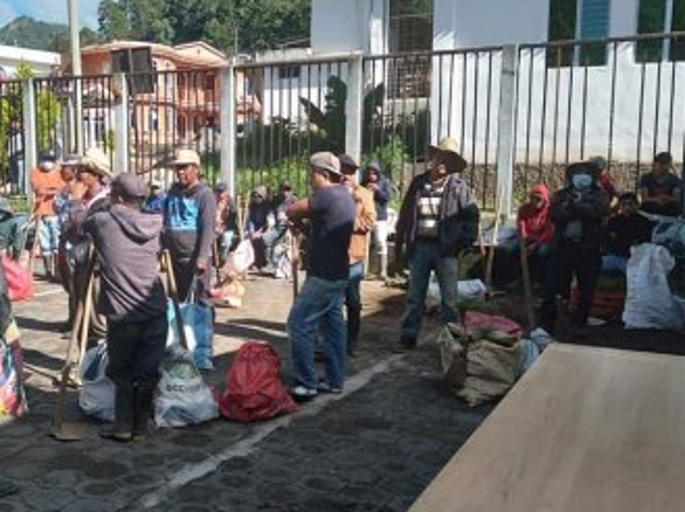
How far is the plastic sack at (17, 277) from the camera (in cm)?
625.8
